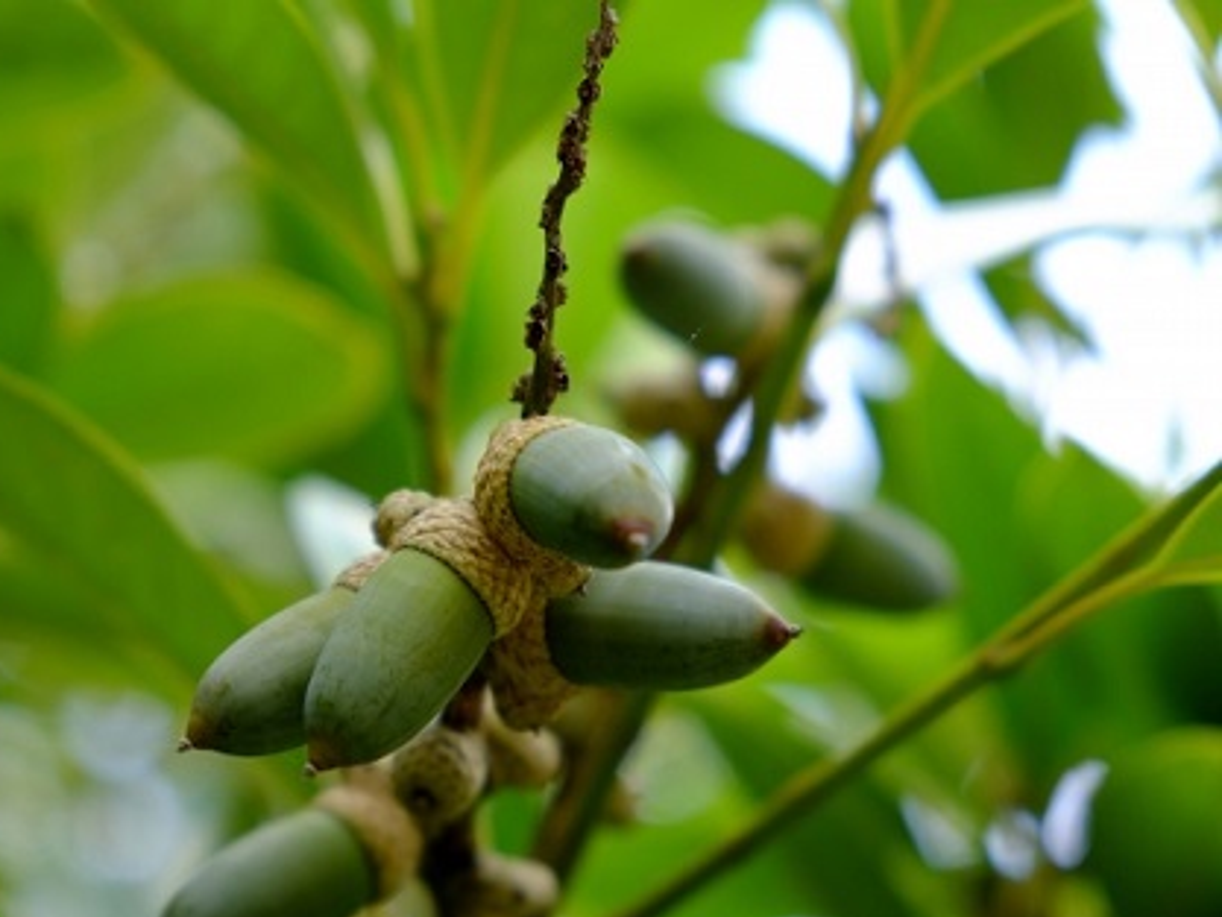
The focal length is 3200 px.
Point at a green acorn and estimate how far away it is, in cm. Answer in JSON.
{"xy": [288, 883], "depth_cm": 28.3}
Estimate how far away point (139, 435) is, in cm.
44.2
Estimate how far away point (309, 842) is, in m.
0.285
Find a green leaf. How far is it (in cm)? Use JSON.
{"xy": [51, 487], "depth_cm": 32.9}
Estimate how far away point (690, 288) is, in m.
0.324
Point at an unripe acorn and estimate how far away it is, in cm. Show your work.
Pixel: (663, 628)
Edges: (546, 631), (798, 631)
Span in the image = 798 − 546 = 252 px
True span ≈ 2.0 cm
Depth = focal length × true span / span in the image = 3200 × 2.0 / 252 = 25.4 cm
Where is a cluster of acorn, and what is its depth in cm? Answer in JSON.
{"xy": [417, 651], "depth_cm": 24.7}
